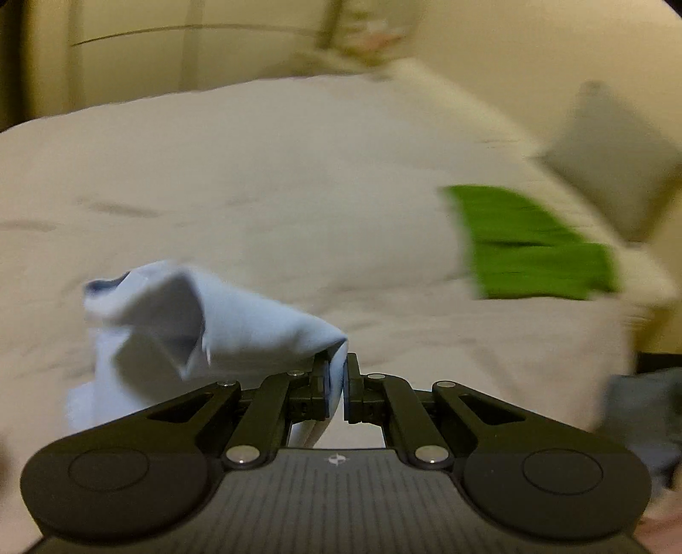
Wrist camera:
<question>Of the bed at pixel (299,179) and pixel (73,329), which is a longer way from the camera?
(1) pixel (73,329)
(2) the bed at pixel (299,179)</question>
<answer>2</answer>
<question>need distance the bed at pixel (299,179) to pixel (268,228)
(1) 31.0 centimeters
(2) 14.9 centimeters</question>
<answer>2</answer>
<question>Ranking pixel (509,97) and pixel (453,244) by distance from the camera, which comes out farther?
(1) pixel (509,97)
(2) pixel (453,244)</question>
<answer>1</answer>
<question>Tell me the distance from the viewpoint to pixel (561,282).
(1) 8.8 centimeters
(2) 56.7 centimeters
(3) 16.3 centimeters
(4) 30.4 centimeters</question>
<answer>2</answer>
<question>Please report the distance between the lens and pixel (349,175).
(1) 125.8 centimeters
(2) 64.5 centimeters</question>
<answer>2</answer>
